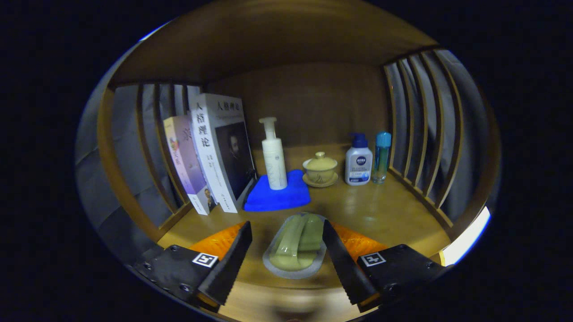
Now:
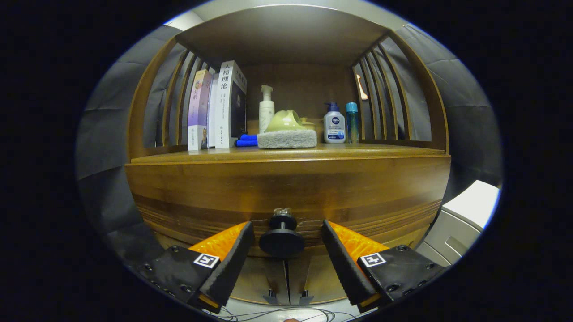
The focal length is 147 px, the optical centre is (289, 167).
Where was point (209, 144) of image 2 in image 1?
[217, 203]
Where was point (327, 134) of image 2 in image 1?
[349, 177]
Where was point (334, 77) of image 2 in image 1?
[359, 82]
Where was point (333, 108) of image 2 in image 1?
[360, 143]
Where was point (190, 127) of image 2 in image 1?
[189, 195]
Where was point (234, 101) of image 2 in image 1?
[227, 152]
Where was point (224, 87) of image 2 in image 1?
[206, 145]
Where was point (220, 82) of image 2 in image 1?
[199, 136]
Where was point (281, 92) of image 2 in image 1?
[288, 111]
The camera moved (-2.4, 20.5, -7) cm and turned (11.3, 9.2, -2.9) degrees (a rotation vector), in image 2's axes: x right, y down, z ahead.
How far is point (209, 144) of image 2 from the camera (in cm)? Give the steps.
Same point in image 1: (217, 203)
Lens distortion: too large to triangulate
Depth by eye ~ 32.0 cm
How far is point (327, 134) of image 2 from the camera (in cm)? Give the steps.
Same point in image 1: (349, 177)
Lens distortion: too large to triangulate
Depth by eye ~ 40.2 cm
